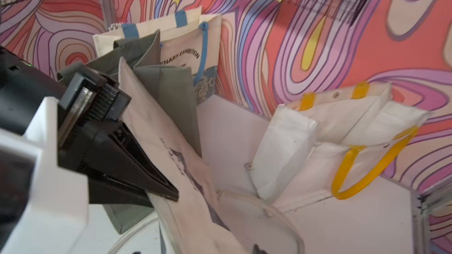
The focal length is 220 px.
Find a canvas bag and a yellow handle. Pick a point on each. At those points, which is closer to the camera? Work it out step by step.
Canvas bag: at (356, 117), depth: about 56.9 cm
Yellow handle: at (343, 195), depth: about 50.8 cm
Depths: 50.8 < 56.9
Answer: yellow handle
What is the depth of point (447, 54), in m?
0.460
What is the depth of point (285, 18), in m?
0.588
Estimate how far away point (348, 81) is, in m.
0.591
